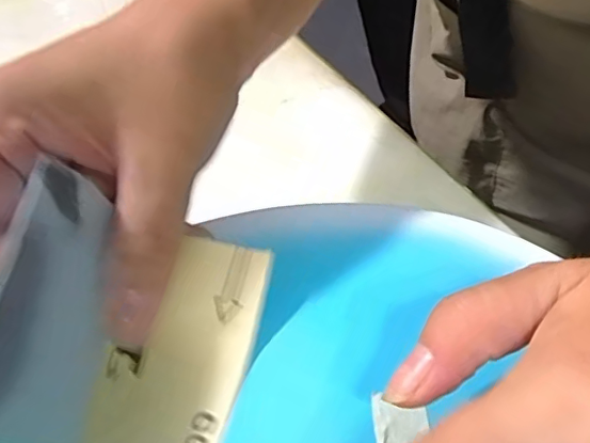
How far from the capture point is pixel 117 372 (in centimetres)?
18.4

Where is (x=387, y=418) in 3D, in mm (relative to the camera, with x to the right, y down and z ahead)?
(26, 54, 163)

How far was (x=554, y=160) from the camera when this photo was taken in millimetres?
386

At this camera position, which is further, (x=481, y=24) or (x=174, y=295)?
(x=481, y=24)

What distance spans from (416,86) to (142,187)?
32.7 cm

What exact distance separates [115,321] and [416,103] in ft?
1.112

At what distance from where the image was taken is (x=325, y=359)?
0.181 metres

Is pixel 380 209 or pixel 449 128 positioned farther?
pixel 449 128

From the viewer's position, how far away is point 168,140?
18.2 cm

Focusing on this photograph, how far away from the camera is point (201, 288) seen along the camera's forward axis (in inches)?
7.56

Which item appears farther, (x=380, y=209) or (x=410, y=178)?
(x=410, y=178)

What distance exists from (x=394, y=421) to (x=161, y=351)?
2.83 inches

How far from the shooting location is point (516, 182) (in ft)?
1.387

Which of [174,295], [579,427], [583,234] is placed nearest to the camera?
[579,427]

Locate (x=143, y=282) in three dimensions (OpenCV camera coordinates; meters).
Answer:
(-0.043, 0.017, 0.182)

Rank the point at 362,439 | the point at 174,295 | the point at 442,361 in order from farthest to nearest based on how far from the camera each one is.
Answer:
the point at 174,295, the point at 362,439, the point at 442,361

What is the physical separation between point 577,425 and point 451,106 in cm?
33.9

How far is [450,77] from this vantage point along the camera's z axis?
1.401ft

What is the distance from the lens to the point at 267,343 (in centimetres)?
18.8

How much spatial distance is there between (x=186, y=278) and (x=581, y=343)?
11.7 centimetres

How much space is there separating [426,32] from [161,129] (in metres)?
0.324

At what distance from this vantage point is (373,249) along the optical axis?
21.4 cm

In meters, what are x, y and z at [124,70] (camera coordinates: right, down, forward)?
(-0.048, -0.044, 0.181)
